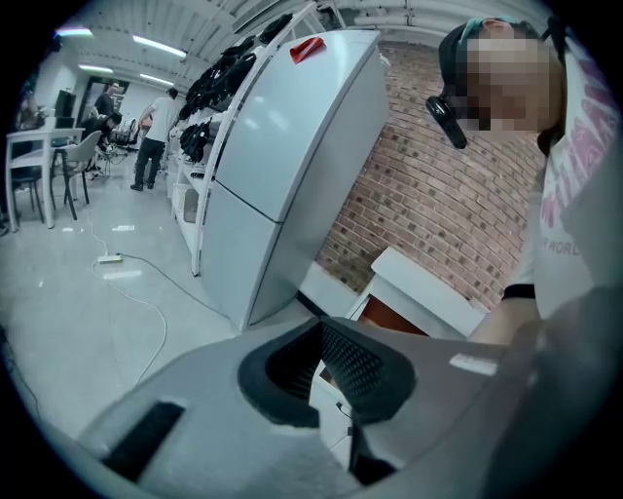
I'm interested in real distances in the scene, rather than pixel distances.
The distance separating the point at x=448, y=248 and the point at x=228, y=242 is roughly 118.5cm.
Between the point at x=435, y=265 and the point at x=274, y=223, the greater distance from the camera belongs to the point at x=435, y=265.
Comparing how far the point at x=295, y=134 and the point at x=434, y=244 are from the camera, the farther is the point at x=434, y=244.
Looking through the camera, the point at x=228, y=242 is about 63.5cm away.
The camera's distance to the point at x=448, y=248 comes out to 68.4cm.
